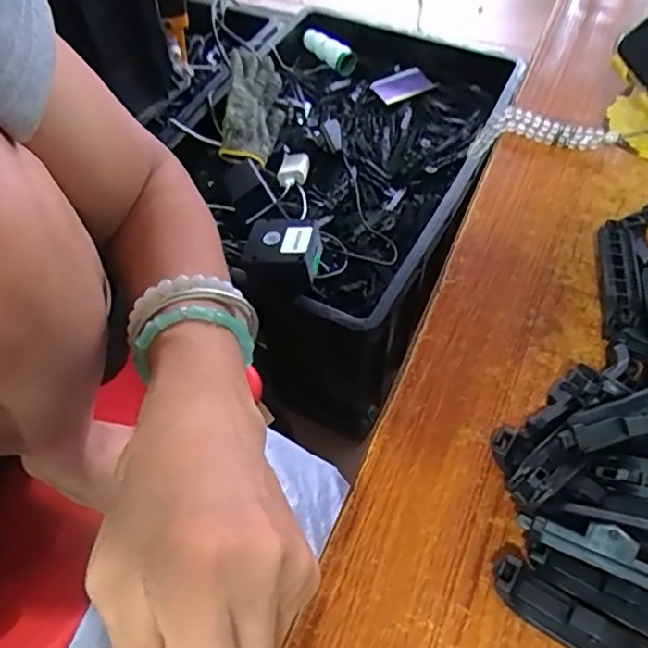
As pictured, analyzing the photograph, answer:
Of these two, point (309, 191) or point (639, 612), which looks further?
point (309, 191)

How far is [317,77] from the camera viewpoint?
3.367 feet

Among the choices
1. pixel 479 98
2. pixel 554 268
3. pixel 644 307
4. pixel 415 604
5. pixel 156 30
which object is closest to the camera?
pixel 415 604

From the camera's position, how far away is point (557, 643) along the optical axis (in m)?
0.241

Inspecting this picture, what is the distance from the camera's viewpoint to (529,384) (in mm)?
308

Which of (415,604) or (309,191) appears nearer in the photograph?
(415,604)

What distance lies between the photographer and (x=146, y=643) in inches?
6.96

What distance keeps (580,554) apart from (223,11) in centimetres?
110.7

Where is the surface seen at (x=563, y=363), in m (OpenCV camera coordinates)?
(0.126, 0.021, 0.313)

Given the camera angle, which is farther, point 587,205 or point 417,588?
point 587,205

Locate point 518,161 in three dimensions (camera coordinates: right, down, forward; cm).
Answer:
(13.2, -11.0, 40.2)

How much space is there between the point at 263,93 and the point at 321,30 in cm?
21.9

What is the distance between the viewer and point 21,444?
0.330m

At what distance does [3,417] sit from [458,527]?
0.218 m

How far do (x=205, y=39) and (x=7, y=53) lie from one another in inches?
38.68

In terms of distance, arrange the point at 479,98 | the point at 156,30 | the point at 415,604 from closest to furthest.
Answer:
the point at 415,604 < the point at 156,30 < the point at 479,98

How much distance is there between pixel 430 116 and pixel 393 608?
86.5 centimetres

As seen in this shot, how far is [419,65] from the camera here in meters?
1.040

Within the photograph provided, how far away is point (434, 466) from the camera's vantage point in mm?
285

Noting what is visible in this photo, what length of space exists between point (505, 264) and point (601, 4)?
32.6 centimetres

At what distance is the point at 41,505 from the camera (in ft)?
1.581

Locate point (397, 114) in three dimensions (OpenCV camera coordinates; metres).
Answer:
(0.119, -0.340, 0.964)

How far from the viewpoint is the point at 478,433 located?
0.293 metres
